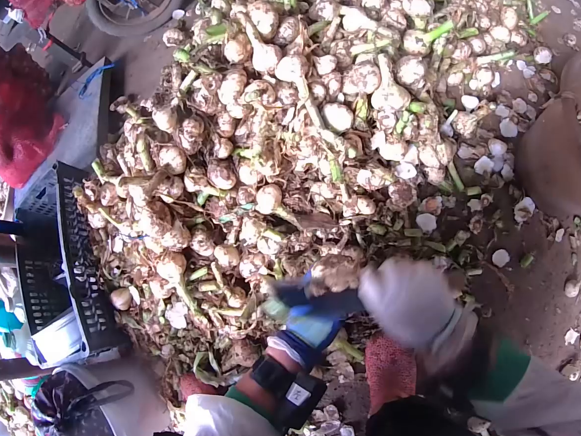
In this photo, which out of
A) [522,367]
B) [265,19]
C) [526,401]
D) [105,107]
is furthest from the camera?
[105,107]

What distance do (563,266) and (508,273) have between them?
150 mm

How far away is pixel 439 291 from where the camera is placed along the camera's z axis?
296mm

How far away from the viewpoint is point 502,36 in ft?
1.67

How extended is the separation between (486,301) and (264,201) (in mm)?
476

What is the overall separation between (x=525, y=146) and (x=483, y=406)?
493mm

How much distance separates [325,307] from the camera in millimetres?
321

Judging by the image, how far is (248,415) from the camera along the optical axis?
0.29 meters

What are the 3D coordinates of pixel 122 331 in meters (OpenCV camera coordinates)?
(-0.382, 0.251, 0.571)

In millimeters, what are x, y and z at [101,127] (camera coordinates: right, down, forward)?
(-566, -249, 740)

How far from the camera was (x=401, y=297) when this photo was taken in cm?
29.2

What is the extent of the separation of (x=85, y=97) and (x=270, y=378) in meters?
0.90

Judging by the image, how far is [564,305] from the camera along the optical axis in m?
0.44

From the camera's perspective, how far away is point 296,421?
0.929 feet

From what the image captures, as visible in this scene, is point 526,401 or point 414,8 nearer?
point 526,401

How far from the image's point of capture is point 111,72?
2.630ft

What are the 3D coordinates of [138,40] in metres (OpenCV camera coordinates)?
(-0.557, -0.592, 0.831)

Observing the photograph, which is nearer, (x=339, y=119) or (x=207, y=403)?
(x=207, y=403)

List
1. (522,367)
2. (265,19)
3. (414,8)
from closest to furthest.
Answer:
(522,367), (265,19), (414,8)

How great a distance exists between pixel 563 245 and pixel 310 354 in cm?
58.4

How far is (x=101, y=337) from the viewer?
0.50 m

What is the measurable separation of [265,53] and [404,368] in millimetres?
583
